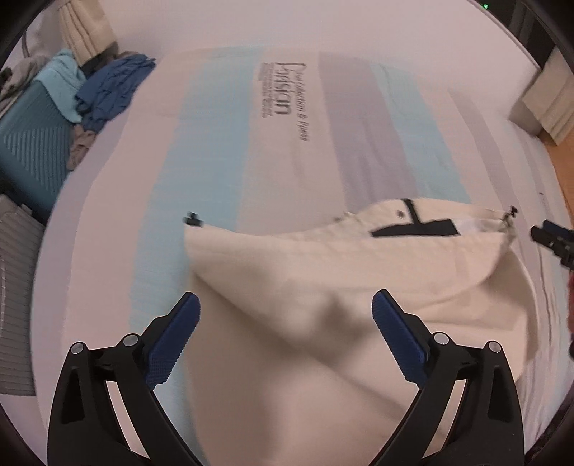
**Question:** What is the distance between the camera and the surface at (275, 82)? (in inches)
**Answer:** 16.0 inches

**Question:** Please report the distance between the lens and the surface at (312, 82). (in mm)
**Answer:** 427 millimetres

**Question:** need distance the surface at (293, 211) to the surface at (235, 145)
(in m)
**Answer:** 0.152 metres

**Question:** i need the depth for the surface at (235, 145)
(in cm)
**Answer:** 33.5 centimetres

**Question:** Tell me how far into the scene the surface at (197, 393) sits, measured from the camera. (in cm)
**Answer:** 17.8 centimetres

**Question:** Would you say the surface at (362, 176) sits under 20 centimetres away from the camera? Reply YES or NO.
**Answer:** NO

